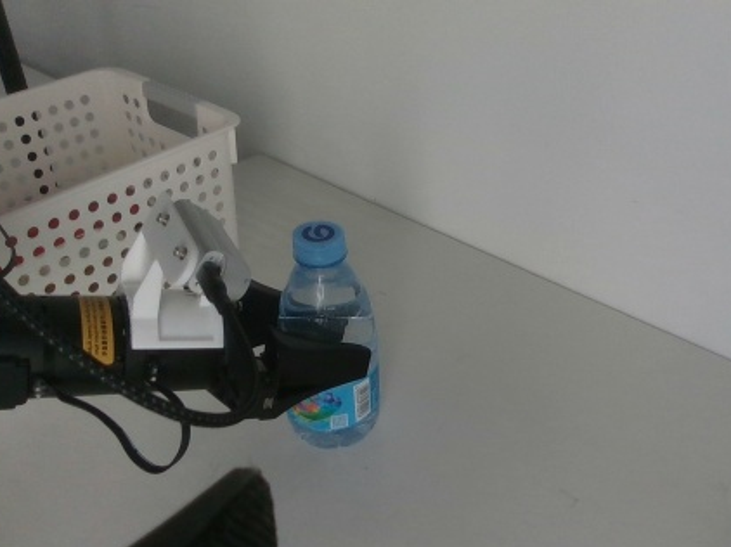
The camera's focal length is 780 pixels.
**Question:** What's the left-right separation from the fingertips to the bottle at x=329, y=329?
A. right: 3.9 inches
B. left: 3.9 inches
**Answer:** B

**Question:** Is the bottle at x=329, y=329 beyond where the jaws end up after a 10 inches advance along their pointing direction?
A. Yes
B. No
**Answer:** A

